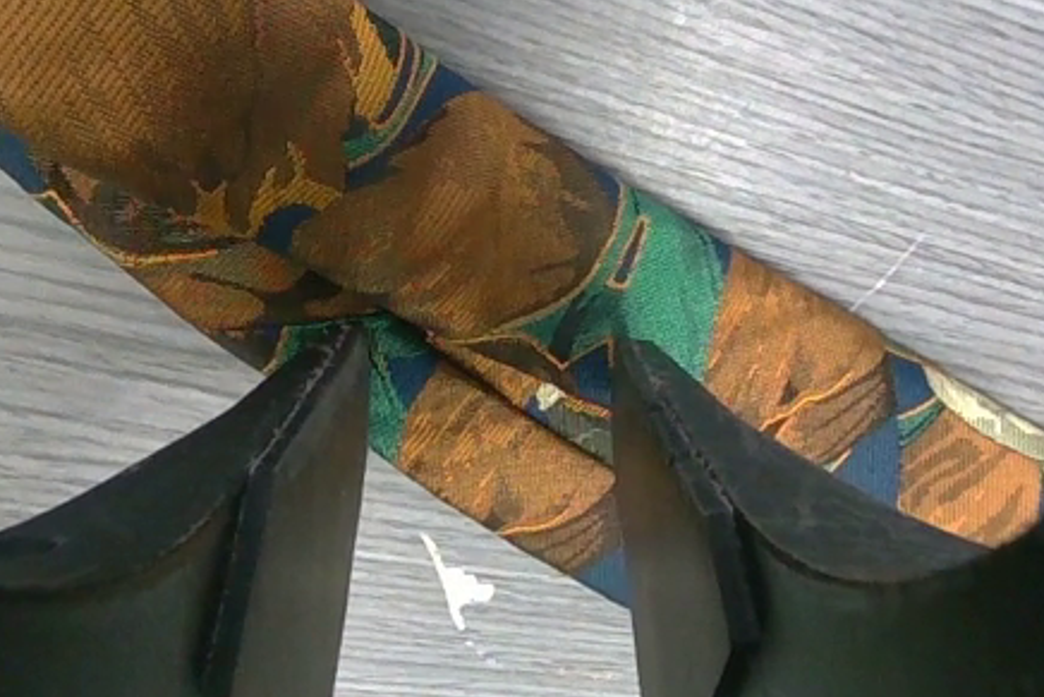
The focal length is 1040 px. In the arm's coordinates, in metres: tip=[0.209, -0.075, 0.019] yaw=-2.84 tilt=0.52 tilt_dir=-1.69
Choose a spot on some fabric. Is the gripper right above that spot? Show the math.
Fabric: at (314, 190)
Going straight down, the gripper lands at: (483, 350)
Error right in the picture ~ -0.022 m
Error up in the picture ~ 0.027 m
Picture right, in the arm's axes = (cos(yaw), sin(yaw)) = (cos(-2.84), sin(-2.84)) = (-0.955, -0.297)
Picture up, in the arm's axes = (-sin(yaw), cos(yaw)) = (0.297, -0.955)
Move = error right * picture right + error up * picture up = -0.022 * (-0.955, -0.297) + 0.027 * (0.297, -0.955) = (0.029, -0.019) m
New position = tip + move = (0.209, -0.075) + (0.029, -0.019) = (0.238, -0.094) m
Distance to move = sqrt(0.029**2 + (-0.019)**2) = 0.035 m
Lined up (within 0.02 m)? 0.035 >= 0.02, so no
